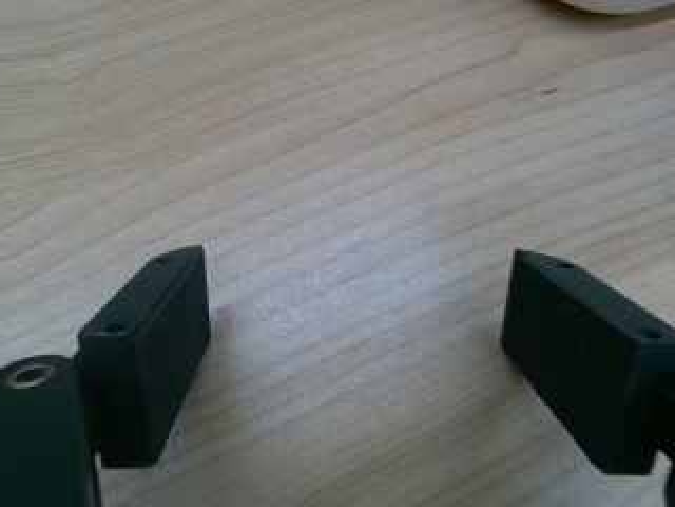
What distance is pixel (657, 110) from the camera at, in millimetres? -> 148 millimetres.
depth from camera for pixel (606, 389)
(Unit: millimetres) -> 67 millimetres.
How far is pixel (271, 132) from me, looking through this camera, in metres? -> 0.137 metres.
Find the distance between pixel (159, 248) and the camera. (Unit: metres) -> 0.116 metres.
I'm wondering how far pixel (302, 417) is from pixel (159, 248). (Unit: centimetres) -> 5.6 centimetres.
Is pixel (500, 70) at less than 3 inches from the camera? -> No.
